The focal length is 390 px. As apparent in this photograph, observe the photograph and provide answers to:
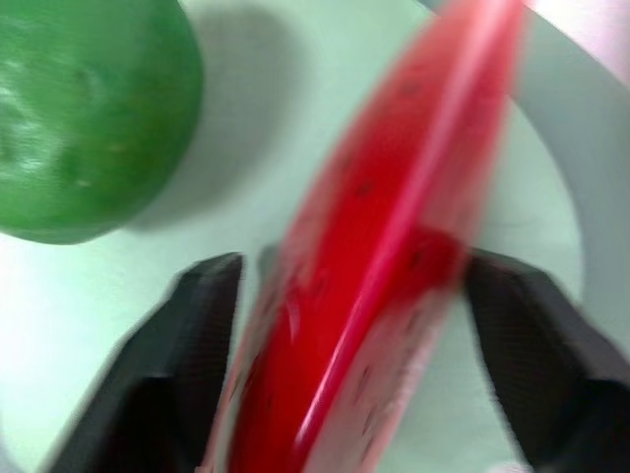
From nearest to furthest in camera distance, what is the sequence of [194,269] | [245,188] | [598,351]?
[598,351] < [194,269] < [245,188]

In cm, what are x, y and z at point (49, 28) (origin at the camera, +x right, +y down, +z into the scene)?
(-4.9, -3.9, 7.2)

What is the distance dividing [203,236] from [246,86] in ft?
0.15

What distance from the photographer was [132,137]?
8.1cm

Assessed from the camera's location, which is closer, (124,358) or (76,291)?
(124,358)

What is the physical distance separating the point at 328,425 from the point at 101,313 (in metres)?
0.08

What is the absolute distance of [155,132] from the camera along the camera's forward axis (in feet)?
0.28

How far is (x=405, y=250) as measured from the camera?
7.1 centimetres

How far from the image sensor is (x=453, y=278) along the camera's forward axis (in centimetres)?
9.5

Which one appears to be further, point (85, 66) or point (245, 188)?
point (245, 188)

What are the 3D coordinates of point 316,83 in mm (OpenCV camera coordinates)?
(2, -45, 115)

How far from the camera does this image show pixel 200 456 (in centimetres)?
6.6

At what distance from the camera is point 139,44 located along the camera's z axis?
0.256 ft

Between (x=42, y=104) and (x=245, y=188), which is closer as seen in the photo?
(x=42, y=104)

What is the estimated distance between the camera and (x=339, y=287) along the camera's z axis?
69 millimetres

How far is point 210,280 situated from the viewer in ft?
0.25

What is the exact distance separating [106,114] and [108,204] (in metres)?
0.02

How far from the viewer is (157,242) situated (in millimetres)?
115

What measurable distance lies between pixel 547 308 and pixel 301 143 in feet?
0.25

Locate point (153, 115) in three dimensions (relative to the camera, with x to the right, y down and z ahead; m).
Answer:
(-0.034, -0.026, 0.083)

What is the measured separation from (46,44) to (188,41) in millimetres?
29

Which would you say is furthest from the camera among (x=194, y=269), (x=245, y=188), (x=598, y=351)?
(x=245, y=188)
